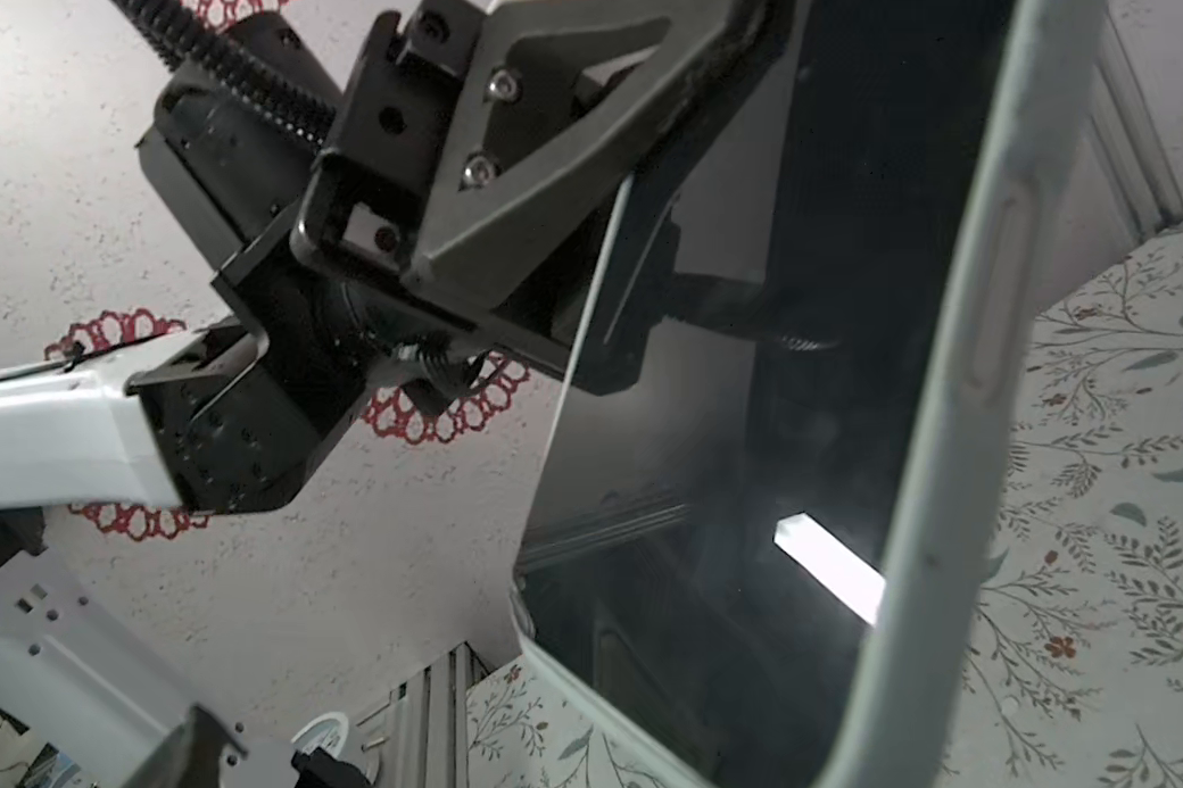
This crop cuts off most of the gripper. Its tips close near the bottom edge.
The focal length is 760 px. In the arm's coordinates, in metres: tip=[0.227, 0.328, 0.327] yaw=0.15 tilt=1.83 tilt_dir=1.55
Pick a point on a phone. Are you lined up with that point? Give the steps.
Phone: at (751, 566)
Where the gripper would land if lowered straight down: below the image
Error right in the image ≈ 0.041 m
Error up in the image ≈ -0.003 m
Image right, in the arm's axes = (cos(yaw), sin(yaw)) = (cos(0.15), sin(0.15)) = (0.989, 0.149)
Image up, in the arm's axes = (-sin(yaw), cos(yaw)) = (-0.149, 0.989)
Move = error right · image right + error up · image up = 0.041 · (0.989, 0.149) + (-0.003) · (-0.149, 0.989) = (0.041, 0.003) m
Goal = tip + move = (0.227, 0.328) + (0.041, 0.003) = (0.268, 0.331) m
Distance to move = √(0.041² + 0.003²) = 0.041 m
Lined up (within 0.02 m)? 0.041 ≥ 0.02, so no
